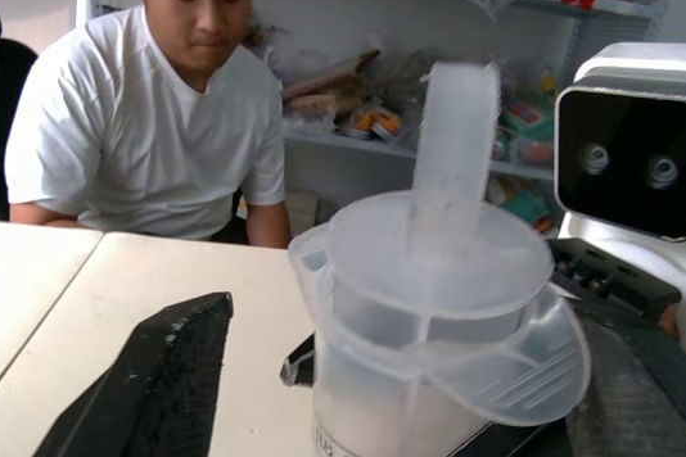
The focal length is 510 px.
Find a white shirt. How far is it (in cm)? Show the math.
Position in the image: (167, 130)
Opposite edges: (24, 90), (283, 167)
Span in the image = sqrt((283 - 24)**2 + (167 - 90)**2) = 270 px
True span ~ 48.3 cm
Depth = focal length * true span / span in the image = 510 * 48.3 / 270 = 91.2 cm
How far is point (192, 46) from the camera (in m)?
0.760
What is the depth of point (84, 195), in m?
0.803
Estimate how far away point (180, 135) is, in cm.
87.1
